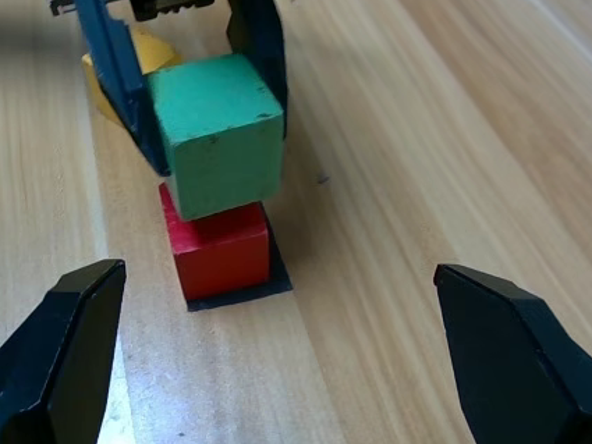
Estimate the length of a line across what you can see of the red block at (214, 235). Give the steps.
Real size ~ 4.1 cm
Edge pixels: (172, 246), (268, 222)
Apparent size = sqrt((268 - 172)**2 + (246 - 222)**2) = 99 px
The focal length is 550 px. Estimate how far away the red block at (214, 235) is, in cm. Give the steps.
Depth = focal length * real size / apparent size = 550 * 4.1 / 99 = 22.8 cm
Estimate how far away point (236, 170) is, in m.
0.202
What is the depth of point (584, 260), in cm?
24.9
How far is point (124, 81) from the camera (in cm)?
19.8
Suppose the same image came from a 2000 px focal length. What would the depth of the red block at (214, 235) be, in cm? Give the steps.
Depth = focal length * real size / apparent size = 2000 * 4.1 / 99 = 82.8 cm
